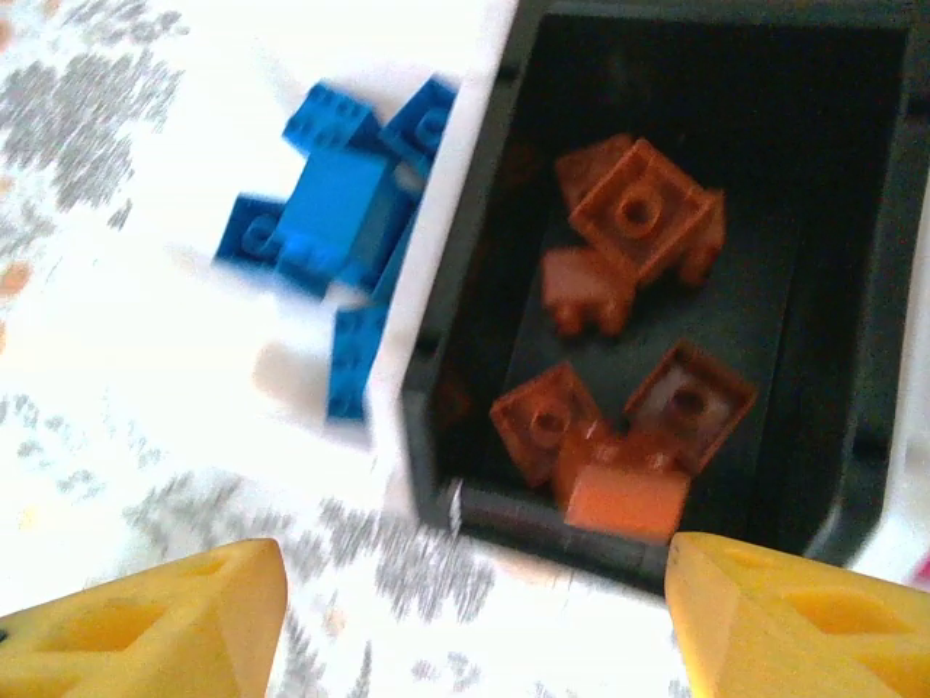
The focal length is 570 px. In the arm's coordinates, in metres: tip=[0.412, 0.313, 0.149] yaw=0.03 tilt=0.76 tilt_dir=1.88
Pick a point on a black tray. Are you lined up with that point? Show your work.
Black tray: pixel (480, 365)
Spot straight below the gripper: (547, 540)
Gap right in the picture: about -0.019 m
Gap up in the picture: about 0.057 m
Picture right, in the arm's axes = (cos(yaw), sin(yaw)) = (cos(0.03), sin(0.03)) = (1.000, 0.030)
Picture up, in the arm's axes = (-sin(yaw), cos(yaw)) = (-0.030, 1.000)
Move = gap right * picture right + gap up * picture up = -0.019 * (1.000, 0.030) + 0.057 * (-0.030, 1.000) = (-0.021, 0.056) m
Goal = tip + move = (0.412, 0.313) + (-0.021, 0.056) = (0.391, 0.369) m
Distance to move = sqrt((-0.021)^2 + 0.056^2) = 0.060 m
Lined up (within 0.02 m)? 0.060 >= 0.02, so no
